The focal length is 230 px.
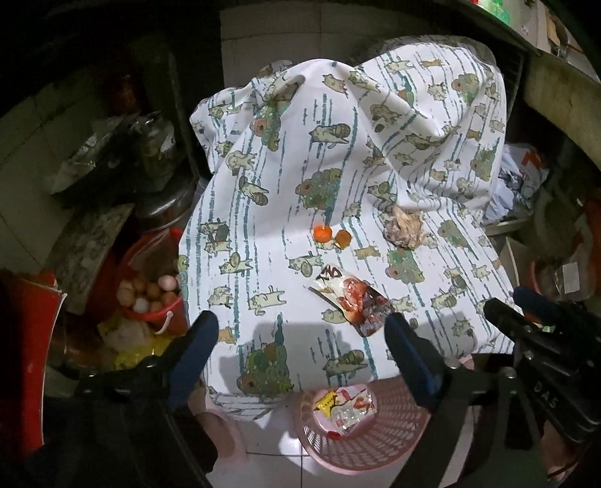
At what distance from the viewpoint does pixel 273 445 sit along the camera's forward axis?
0.409 metres

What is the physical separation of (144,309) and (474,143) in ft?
2.551

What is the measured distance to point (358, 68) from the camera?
30.2cm

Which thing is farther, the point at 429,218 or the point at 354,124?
the point at 429,218

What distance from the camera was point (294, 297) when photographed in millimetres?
311

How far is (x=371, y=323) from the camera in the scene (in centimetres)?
27.3

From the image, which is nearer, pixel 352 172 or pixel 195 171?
pixel 352 172

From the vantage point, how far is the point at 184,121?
0.398 meters

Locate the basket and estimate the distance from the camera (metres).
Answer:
(361, 443), 0.367 metres

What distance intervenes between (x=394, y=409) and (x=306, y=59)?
948 mm

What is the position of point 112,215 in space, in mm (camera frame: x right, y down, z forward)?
(-458, -85, 423)

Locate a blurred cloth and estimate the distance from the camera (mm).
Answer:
(338,180), 320 mm

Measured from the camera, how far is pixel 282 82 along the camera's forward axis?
0.732 ft

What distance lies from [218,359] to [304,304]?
0.135m

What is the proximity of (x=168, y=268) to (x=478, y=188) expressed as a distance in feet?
2.482

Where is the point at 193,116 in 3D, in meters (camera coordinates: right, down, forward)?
(-0.225, -0.284, 0.392)

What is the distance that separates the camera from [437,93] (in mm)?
264

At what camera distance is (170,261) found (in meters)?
0.493

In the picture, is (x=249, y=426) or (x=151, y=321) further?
(x=249, y=426)
